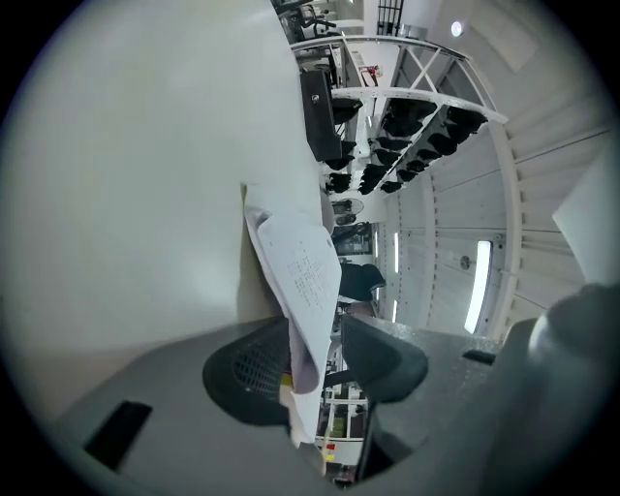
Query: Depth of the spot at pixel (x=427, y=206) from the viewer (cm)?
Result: The camera is 254.6 centimeters from the spot at pixel (x=427, y=206).
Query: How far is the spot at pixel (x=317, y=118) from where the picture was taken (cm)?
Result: It's roughly 28.2 centimeters from the lens.
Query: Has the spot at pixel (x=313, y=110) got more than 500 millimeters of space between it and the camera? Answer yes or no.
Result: no
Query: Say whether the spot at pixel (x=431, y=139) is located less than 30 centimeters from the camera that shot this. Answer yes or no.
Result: no
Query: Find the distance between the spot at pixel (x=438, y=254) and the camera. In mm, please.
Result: 2453 millimeters or so.
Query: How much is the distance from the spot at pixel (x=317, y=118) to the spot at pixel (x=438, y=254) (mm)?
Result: The distance is about 3409 millimeters.
